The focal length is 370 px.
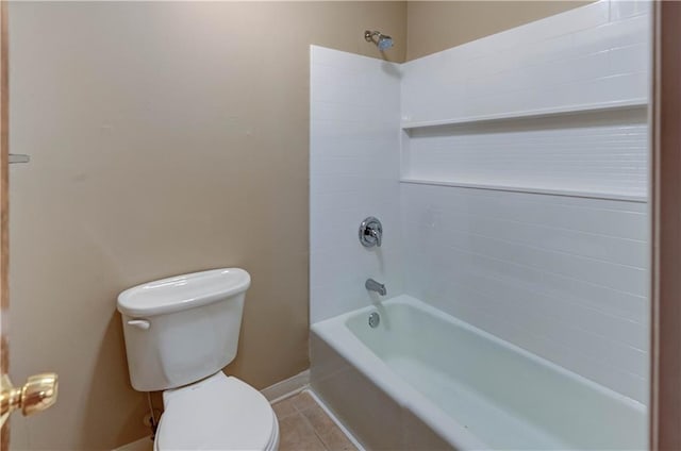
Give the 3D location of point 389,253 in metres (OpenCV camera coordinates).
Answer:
(0.30, 0.17, 2.24)

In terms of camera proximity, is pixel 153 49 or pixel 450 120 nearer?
pixel 153 49

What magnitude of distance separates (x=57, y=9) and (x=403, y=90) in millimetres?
1637

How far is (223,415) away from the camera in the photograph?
1.22m

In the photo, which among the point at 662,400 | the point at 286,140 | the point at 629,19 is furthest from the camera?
the point at 286,140

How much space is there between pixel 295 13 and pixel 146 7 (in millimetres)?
661

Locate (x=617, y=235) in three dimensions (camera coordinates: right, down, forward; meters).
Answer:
(1.04, 0.04, 1.37)

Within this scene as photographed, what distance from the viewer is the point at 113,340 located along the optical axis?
4.73 feet

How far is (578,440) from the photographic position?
1.47m

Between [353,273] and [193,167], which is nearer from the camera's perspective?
[193,167]

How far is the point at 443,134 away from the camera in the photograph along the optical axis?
205 centimetres

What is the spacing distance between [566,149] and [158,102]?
1676 mm

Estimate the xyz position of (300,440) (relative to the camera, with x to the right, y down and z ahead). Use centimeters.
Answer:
(-18, 97, 165)

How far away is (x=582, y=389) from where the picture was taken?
1488 millimetres

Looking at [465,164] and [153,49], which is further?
[465,164]

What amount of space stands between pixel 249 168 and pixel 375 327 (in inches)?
44.9

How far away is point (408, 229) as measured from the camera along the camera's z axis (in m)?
2.25

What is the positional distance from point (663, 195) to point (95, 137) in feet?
5.20

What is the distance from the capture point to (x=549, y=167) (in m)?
1.59

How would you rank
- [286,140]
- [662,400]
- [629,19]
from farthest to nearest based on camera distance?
[286,140] → [629,19] → [662,400]

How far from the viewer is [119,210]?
1.40 metres

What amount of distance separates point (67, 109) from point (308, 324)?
1407mm

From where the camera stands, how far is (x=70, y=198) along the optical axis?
1.31 meters
